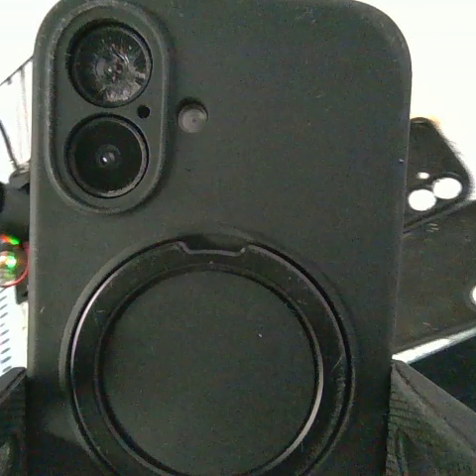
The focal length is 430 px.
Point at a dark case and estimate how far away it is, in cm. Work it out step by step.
Pixel: (215, 287)
Edge pixels: (31, 234), (398, 242)
Size in the image = √((398 - 31)² + (242 - 234)²) = 367 px
Physical size ≈ 7.3 cm
Depth = focal length × physical size / size in the image = 430 × 7.3 / 367 = 8.6 cm
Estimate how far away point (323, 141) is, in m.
0.081
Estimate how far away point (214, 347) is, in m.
0.082
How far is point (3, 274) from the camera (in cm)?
49.7
